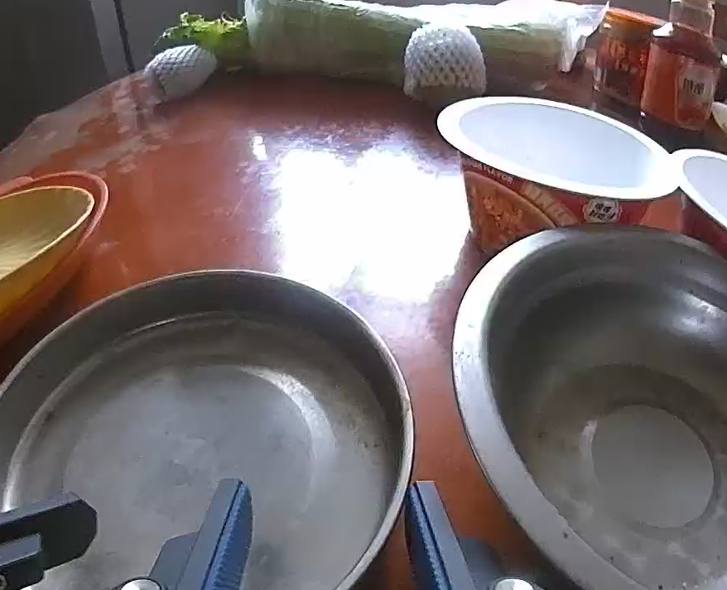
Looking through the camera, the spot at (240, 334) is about 7.0 inches away.
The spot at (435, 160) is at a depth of 12.0 inches.
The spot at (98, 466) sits 5.6 inches from the camera.
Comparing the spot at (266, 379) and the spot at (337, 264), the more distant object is the spot at (337, 264).
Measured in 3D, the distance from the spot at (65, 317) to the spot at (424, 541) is 7.4 inches.
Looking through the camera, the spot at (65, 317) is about 8.0 inches away.
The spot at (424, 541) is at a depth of 3.7 inches.
